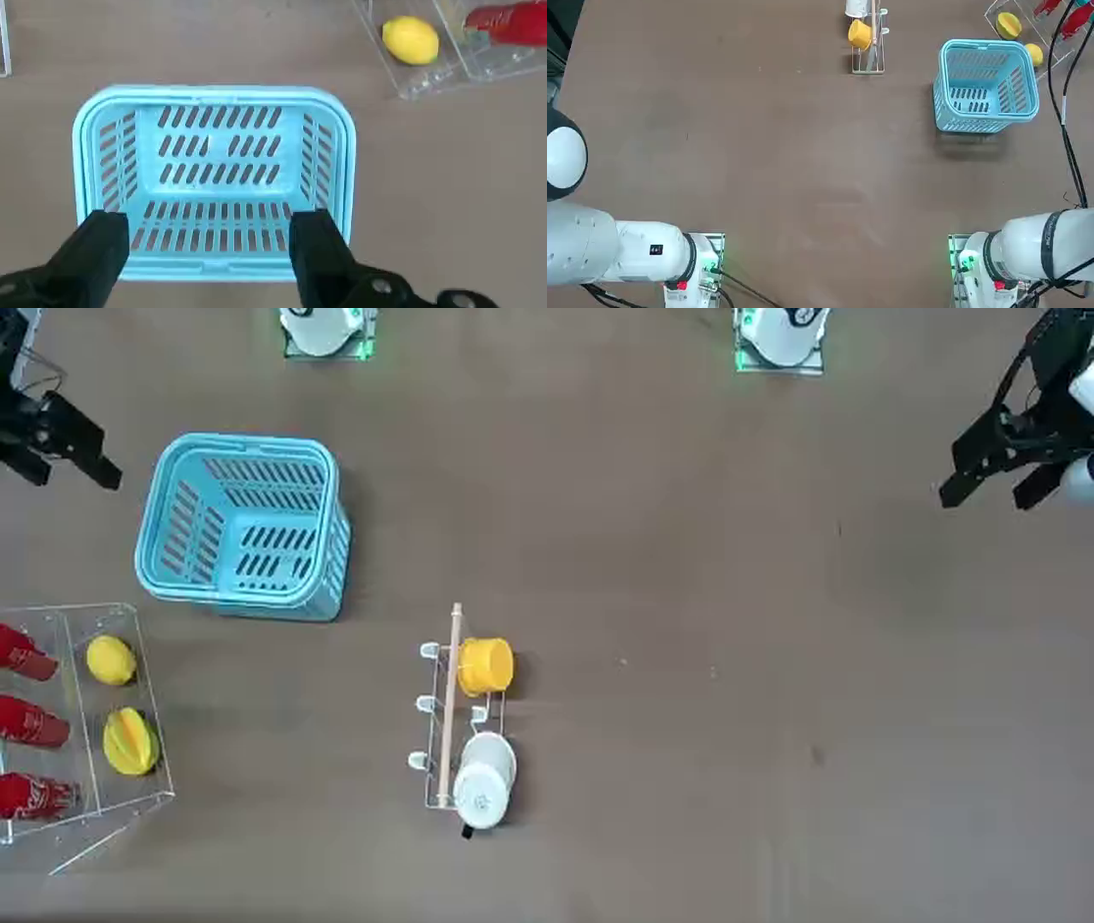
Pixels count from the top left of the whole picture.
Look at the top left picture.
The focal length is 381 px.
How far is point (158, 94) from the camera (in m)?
0.425
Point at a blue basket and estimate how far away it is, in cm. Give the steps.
Position in the image: (214, 94)
Edge pixels: (73, 184), (354, 184)
Span in the image = 354 - 73 = 281 px
True span: about 32.9 cm
Distance from the camera = focal length * true span / span in the image = 381 * 32.9 / 281 = 44.6 cm
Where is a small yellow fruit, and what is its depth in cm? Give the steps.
Position in the image: (410, 40)
Edge pixels: (382, 40), (439, 40)
Span in the image = 439 - 382 = 57 px
True span: about 7.9 cm
Distance from the camera = focal length * true span / span in the image = 381 * 7.9 / 57 = 52.8 cm
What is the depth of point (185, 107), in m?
0.608
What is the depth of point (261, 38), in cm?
59.1
